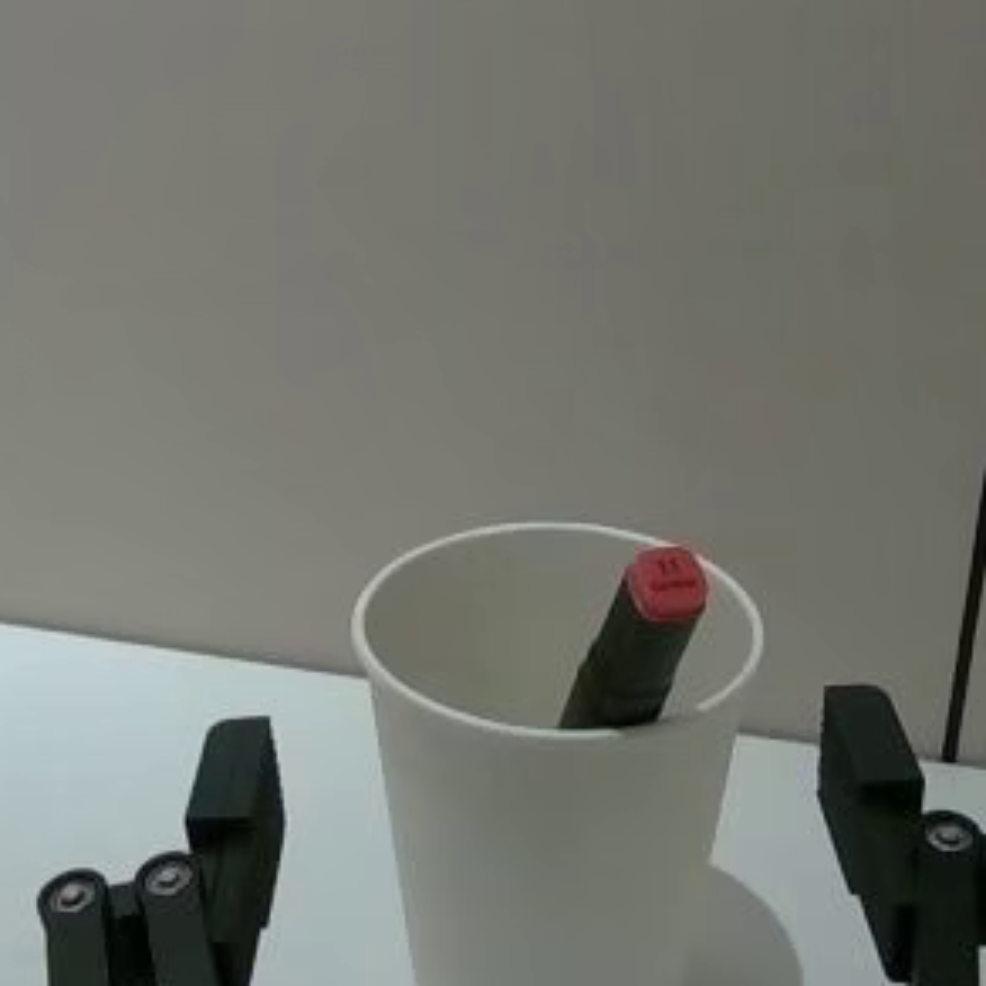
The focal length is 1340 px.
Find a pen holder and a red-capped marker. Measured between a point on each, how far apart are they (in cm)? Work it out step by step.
Pen holder: at (545, 839), depth: about 25.2 cm
Red-capped marker: at (636, 636), depth: about 23.4 cm
Difference across the image: about 4.5 cm
Depth difference = 25.2 - 23.4 = 1.8 cm
Total distance = sqrt(difference across the image^2 + depth difference^2) = sqrt(4.5^2 + 1.8^2) = 4.8 cm
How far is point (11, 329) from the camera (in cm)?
45.6
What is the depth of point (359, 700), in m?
0.458
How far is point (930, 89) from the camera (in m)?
0.353
